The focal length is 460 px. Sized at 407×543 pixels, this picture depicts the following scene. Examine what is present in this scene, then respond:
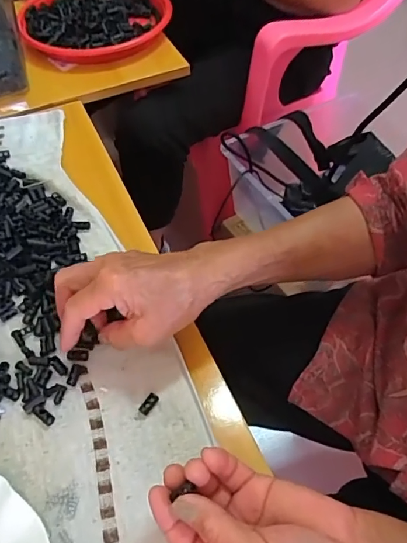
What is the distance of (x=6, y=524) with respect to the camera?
1.026 feet

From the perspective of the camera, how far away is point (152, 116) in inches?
28.09

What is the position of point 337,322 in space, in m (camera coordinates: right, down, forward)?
(0.138, 0.055, 0.483)

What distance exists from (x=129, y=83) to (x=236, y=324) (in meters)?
0.400

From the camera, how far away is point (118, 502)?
1.104 ft

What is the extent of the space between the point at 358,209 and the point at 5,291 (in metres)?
0.340

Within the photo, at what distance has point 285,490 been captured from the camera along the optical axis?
305 mm

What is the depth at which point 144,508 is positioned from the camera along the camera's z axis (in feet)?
1.098

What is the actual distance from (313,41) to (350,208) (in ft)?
1.593

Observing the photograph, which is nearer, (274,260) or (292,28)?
(274,260)

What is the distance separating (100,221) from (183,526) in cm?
31.7

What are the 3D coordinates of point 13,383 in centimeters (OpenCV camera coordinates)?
(-16.6, 9.8, 38.7)

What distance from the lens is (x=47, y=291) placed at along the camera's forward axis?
432mm

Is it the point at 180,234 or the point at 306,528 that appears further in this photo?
the point at 180,234

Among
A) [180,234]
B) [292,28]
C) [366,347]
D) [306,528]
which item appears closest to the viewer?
[306,528]

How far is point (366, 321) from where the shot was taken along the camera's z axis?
1.601 feet

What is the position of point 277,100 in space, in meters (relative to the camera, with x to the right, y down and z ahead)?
(0.142, -0.330, 0.911)

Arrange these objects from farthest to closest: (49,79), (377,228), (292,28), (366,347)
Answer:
(292,28) → (49,79) → (366,347) → (377,228)

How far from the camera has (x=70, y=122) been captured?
630 mm

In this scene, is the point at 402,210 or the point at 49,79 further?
the point at 49,79

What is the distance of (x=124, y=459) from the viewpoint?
356 mm

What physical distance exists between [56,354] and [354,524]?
0.265 m

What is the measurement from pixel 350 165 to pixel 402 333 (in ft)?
1.537
